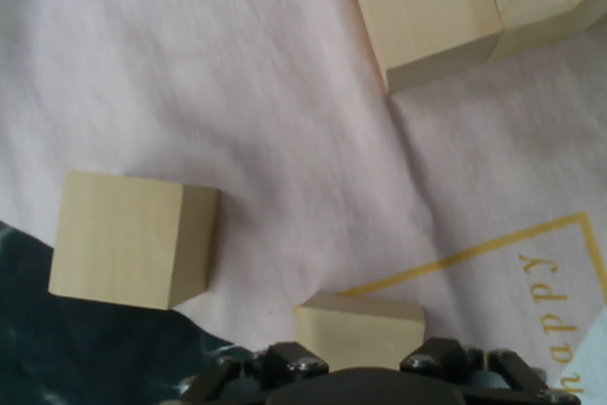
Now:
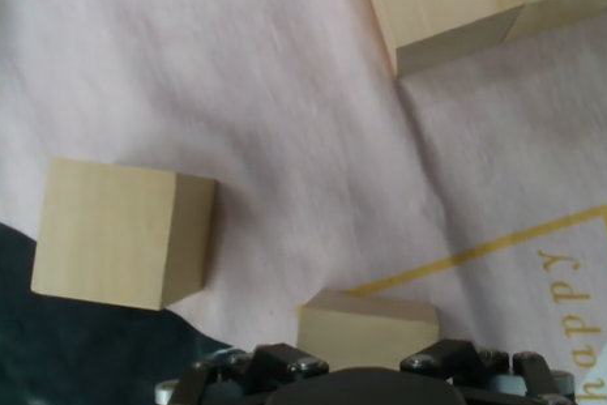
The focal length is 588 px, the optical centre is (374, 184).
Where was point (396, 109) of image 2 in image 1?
[387, 122]
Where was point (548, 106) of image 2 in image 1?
[529, 120]
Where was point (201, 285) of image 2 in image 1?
[205, 287]
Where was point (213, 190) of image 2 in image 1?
[216, 198]
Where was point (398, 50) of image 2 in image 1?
[388, 71]
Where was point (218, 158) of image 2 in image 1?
[221, 169]
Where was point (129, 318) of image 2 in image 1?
[138, 318]
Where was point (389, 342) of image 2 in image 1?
[381, 341]
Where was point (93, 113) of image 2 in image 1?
[104, 126]
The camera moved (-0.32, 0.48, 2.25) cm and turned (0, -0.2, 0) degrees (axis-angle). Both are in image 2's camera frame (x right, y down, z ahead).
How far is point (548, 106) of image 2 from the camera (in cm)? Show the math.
In image 1: (529, 120)
Lens distortion: small
With the camera's turn undone = (529, 120) rotated by (0, 0.2, 0) degrees = (531, 120)
Shift in x = 531 - 548 = -17 px
Pixels from centre = 531 - 374 = 157 px
Depth = (focal length × move right - pixels from centre × move ahead) / shift = (588 × (-0.32) - 157 × 2.25) / (-17) = (-188.16 - 353.25) / (-17) = -541.41 / (-17) = 31.8 cm
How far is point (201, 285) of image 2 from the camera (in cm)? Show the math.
In image 1: (205, 287)
Lens distortion: small
With the camera's turn undone = (205, 287) rotated by (0, 0.2, 0) degrees = (207, 287)
Shift in x = 207 - 201 = 6 px, too small to triangulate
Depth ≈ 30.9 cm
